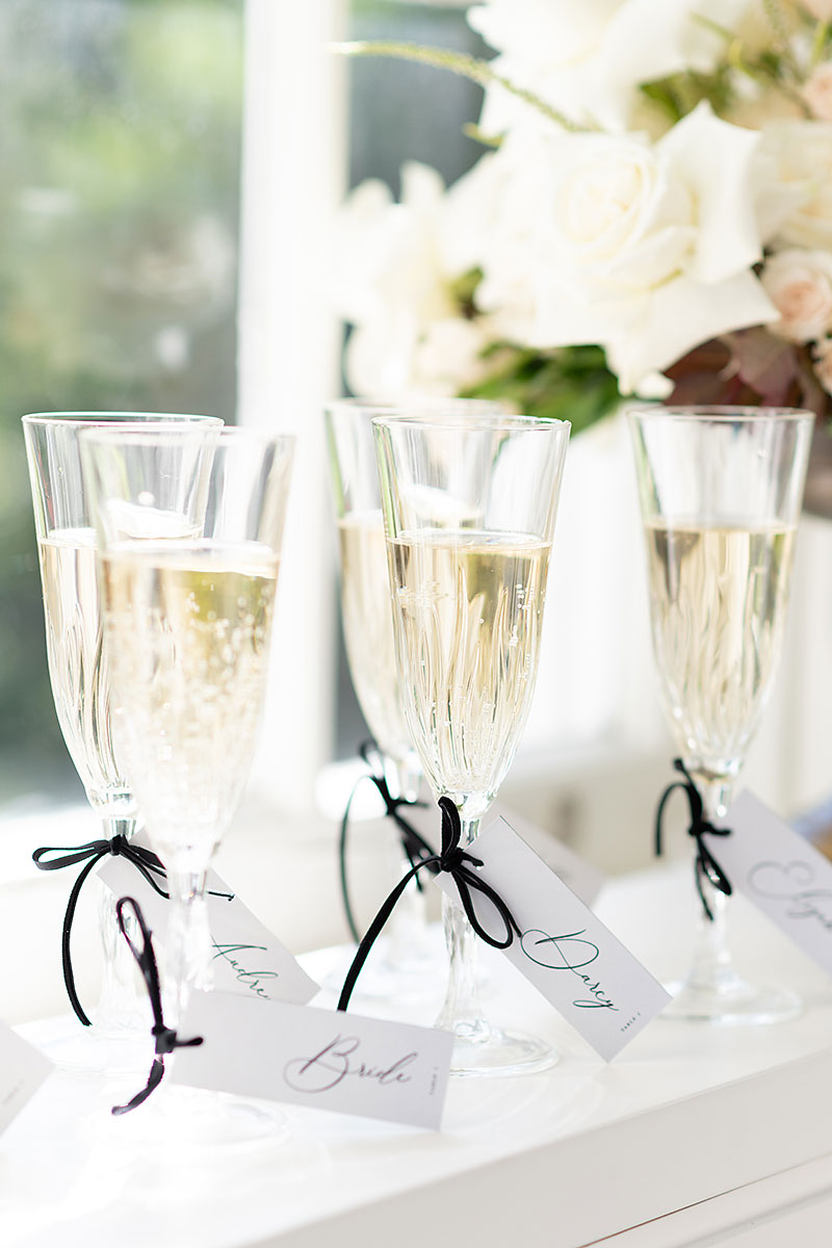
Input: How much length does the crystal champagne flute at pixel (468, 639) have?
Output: 202 mm
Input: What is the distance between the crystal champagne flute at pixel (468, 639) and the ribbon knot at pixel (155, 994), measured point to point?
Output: 143 mm
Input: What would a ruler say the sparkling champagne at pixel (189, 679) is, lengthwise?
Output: 93 mm
